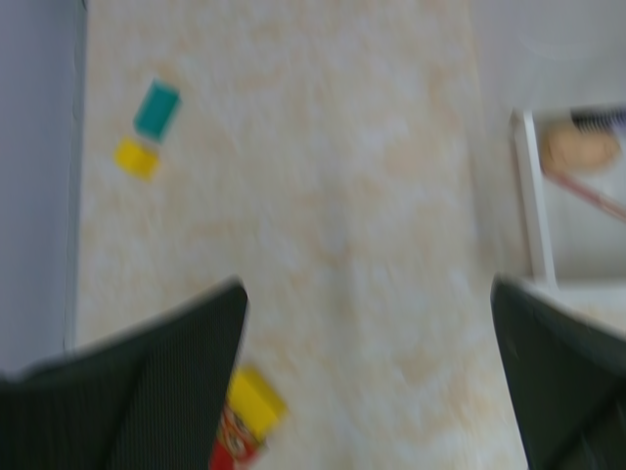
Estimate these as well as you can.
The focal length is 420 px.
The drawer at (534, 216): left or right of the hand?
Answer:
right
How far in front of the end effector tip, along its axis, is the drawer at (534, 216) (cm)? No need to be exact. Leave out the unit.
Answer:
11
